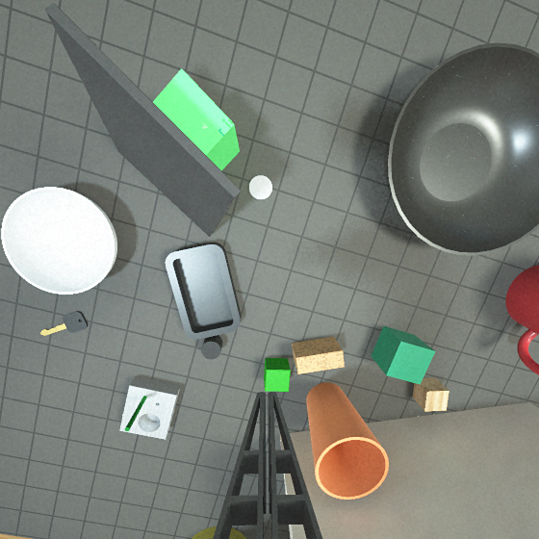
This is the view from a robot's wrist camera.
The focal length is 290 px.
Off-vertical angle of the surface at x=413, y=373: 90°
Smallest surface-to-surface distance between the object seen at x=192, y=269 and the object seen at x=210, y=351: 0.005 m
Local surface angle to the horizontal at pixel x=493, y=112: 30°
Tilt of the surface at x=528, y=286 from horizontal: 85°
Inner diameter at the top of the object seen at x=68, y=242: 0.098 m
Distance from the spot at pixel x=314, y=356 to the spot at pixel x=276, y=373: 0.048 m
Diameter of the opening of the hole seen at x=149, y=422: 0.026 m
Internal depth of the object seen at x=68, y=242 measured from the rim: 0.032 m
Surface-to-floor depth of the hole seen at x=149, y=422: 0.016 m
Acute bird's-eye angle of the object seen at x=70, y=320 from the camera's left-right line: 18°
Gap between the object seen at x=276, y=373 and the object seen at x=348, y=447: 0.033 m
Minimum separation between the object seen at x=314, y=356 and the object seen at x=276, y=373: 0.007 m
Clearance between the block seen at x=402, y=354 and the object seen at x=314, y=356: 0.046 m
